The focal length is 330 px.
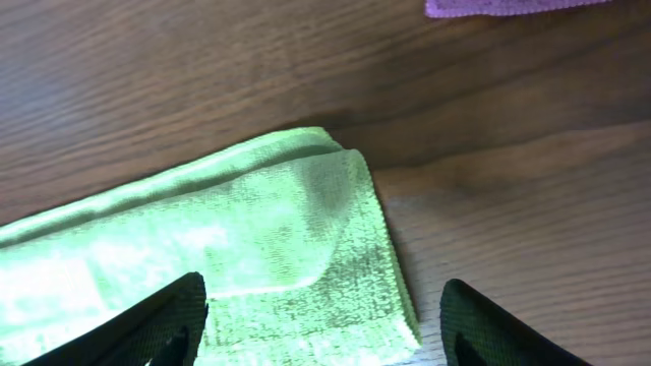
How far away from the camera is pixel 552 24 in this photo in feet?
0.490

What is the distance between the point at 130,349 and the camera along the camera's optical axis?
6.0 cm

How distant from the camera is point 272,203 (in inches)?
6.39

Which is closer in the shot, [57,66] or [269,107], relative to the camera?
[269,107]

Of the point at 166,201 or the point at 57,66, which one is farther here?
the point at 57,66

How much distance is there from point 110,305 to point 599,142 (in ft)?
0.866

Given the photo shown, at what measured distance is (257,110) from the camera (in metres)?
0.184

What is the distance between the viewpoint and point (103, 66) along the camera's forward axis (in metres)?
0.212

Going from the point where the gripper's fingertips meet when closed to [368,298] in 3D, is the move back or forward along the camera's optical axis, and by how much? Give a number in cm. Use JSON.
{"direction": "forward", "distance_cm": 5.6}

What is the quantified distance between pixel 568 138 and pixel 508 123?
2.6cm

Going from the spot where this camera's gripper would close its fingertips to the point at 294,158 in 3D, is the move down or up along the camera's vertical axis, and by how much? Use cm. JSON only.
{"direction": "up", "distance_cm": 4.7}

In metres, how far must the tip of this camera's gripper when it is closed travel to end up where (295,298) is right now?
0.077

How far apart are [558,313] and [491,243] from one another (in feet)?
0.133

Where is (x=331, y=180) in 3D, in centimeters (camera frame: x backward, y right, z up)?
(-15.7, 0.4, 0.0)

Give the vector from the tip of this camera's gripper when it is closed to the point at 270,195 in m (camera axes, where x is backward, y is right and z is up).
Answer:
(-0.068, -0.026, 0.028)

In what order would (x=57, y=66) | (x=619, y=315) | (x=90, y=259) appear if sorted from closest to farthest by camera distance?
1. (x=619, y=315)
2. (x=90, y=259)
3. (x=57, y=66)

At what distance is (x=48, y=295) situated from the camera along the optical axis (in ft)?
0.649

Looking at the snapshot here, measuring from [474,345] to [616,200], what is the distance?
0.116m

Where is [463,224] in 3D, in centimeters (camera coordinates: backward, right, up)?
(-15.6, 6.7, -2.0)

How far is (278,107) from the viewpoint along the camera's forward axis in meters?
0.181

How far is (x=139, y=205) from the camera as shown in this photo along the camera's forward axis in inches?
7.58

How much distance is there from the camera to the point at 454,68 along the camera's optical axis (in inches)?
6.27

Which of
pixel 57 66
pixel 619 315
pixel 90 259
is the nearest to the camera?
pixel 619 315

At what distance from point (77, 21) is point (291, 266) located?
0.714 feet

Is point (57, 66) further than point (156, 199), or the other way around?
point (57, 66)

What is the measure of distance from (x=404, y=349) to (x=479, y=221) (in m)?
0.068

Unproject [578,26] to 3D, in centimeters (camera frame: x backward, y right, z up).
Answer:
(-14.7, 11.5, 7.0)
